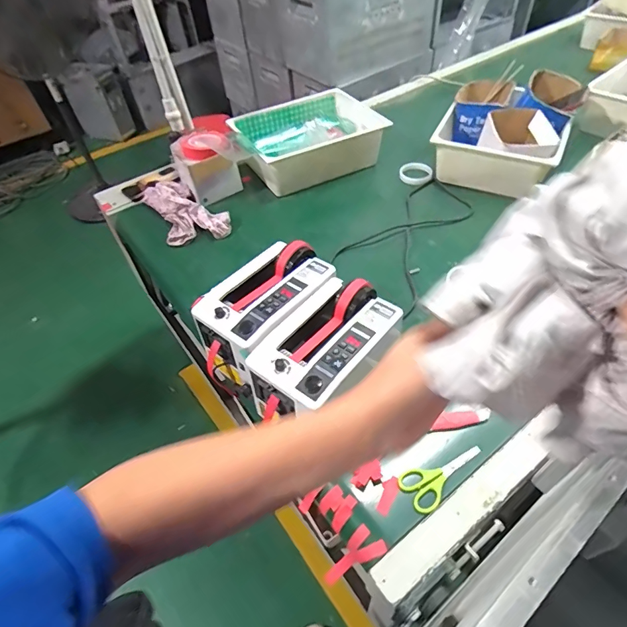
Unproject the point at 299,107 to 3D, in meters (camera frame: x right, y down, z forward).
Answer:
(-0.039, -0.593, 1.223)

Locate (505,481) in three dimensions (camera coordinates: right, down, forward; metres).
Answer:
(0.262, 0.230, 0.582)

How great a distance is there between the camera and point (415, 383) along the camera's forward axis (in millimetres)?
255

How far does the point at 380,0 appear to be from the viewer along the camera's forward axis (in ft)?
5.108

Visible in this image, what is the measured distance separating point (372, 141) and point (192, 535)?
3.508ft

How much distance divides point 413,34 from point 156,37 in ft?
3.932

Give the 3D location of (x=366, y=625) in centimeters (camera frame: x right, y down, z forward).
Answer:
(7.1, 42.2, 57.6)

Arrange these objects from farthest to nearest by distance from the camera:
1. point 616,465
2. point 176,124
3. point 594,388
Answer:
point 176,124 > point 616,465 > point 594,388

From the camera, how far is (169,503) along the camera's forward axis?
261 millimetres

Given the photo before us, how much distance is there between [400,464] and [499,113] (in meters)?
0.877

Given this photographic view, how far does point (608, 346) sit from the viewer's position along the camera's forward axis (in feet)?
0.835

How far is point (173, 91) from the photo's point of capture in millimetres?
1076

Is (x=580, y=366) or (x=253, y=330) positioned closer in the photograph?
(x=580, y=366)

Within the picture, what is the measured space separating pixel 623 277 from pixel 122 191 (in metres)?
1.177

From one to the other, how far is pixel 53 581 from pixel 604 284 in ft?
1.129

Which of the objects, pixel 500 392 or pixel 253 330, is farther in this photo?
pixel 253 330

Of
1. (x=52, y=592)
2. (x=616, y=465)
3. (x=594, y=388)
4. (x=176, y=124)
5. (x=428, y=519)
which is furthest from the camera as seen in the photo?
(x=176, y=124)

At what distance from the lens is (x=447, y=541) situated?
54.2 centimetres

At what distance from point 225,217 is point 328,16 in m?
1.023

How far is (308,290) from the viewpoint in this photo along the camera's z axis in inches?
26.05

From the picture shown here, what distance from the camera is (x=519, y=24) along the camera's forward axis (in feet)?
7.033

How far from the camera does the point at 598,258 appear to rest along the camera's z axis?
0.789 ft

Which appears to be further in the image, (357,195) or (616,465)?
(357,195)
